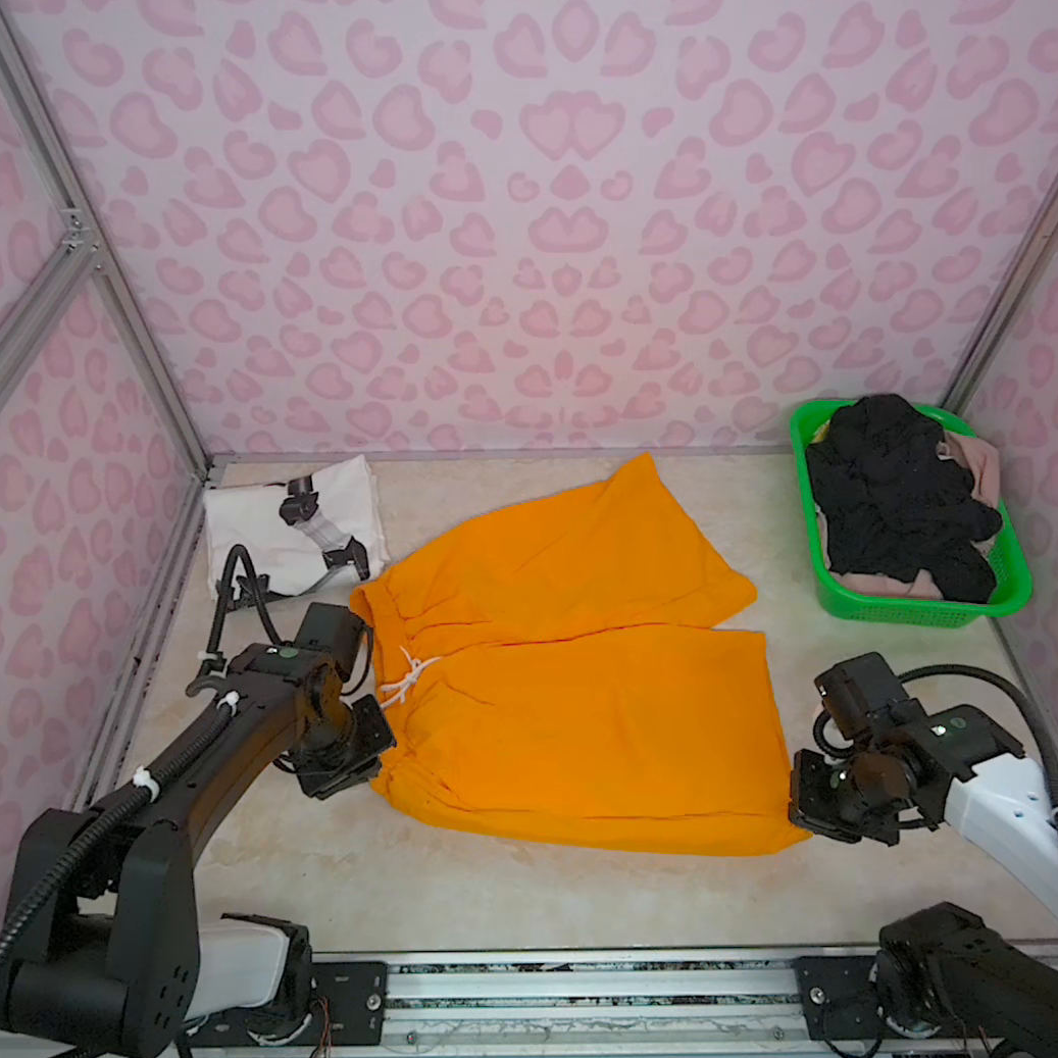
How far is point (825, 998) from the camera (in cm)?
74.4
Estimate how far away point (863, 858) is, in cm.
83.4
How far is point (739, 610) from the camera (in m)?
1.040
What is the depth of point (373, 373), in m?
1.147
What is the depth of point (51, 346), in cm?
93.4
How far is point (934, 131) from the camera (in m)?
0.892
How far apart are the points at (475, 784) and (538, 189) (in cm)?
71.7
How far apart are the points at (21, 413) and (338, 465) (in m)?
0.416
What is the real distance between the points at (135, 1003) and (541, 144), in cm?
89.4
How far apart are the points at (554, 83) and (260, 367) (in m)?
0.576
